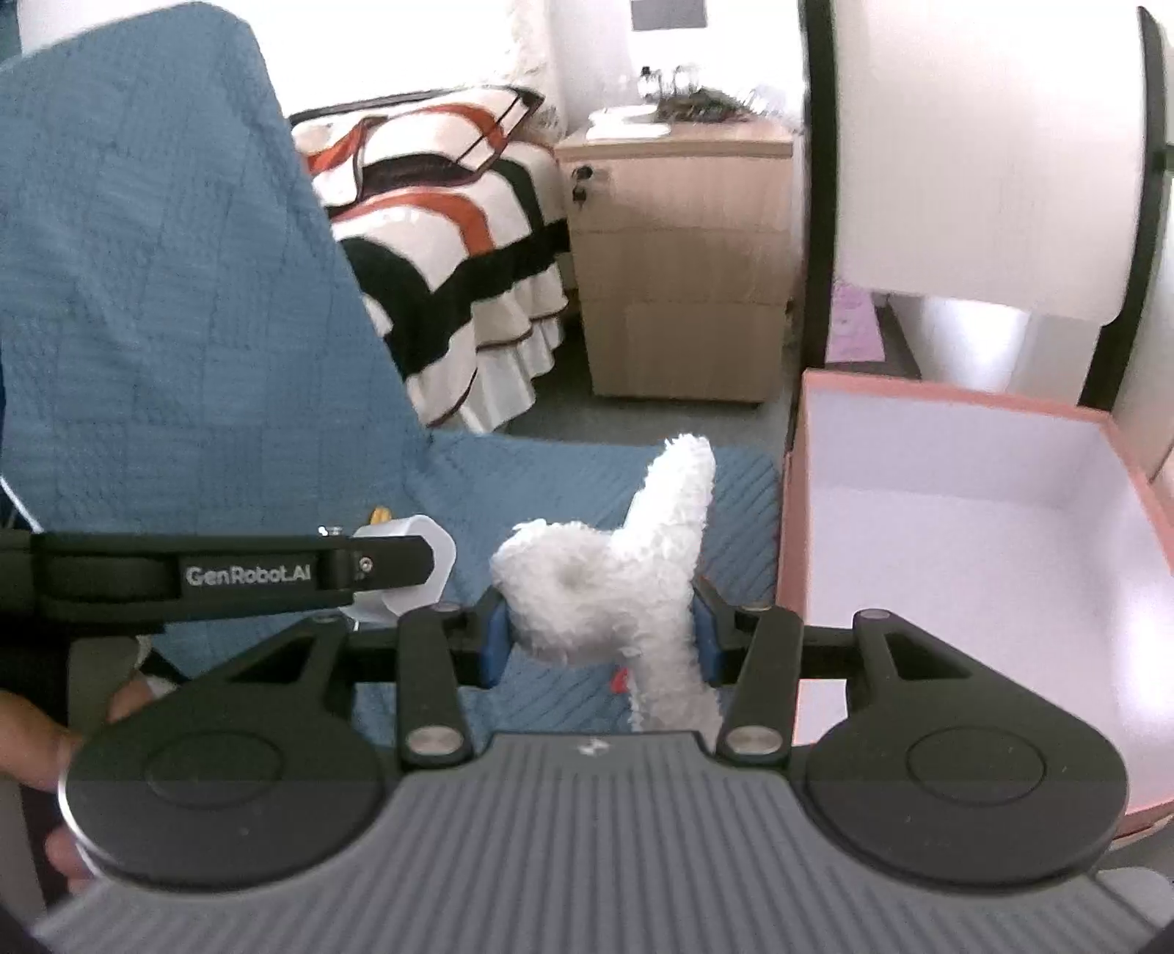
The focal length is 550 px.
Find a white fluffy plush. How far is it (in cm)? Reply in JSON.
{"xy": [624, 573], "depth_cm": 12.5}
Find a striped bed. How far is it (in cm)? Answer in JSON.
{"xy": [441, 243], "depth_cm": 69.9}
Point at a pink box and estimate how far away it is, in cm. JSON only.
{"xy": [969, 514], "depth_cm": 41.0}
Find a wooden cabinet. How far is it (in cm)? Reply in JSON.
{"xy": [683, 257], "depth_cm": 94.9}
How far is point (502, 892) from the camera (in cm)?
3.6
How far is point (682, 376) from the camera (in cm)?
113.5
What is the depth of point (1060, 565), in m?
0.347
